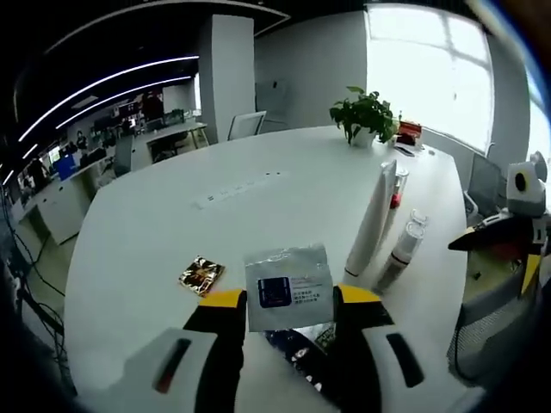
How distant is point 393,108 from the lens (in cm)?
173.4

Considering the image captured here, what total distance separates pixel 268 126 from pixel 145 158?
96.74 inches

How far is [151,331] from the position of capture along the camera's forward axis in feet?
0.533

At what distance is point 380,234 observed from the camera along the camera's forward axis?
18.4cm

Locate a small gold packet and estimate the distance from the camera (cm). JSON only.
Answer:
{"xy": [202, 275], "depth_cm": 25.9}

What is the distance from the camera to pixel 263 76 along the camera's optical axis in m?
2.920

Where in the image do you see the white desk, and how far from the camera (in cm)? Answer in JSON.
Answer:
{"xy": [155, 231], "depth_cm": 34.6}

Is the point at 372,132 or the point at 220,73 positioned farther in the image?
the point at 220,73

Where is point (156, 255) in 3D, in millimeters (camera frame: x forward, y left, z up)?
(288, 242, -99)

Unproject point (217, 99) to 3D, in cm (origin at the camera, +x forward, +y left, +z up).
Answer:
(222.5, 90.6, 156.2)

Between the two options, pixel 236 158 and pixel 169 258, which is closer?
pixel 169 258

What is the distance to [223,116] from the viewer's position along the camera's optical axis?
2.428 m

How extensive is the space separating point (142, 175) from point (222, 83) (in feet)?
7.314

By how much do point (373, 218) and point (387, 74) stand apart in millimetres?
2522

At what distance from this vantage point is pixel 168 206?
0.436 metres

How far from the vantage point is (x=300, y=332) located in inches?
7.18

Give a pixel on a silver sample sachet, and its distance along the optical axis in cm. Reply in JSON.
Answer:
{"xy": [288, 286], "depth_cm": 11.8}

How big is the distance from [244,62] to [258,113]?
6.156 ft

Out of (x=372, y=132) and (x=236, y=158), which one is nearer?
(x=236, y=158)

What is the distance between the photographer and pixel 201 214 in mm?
401
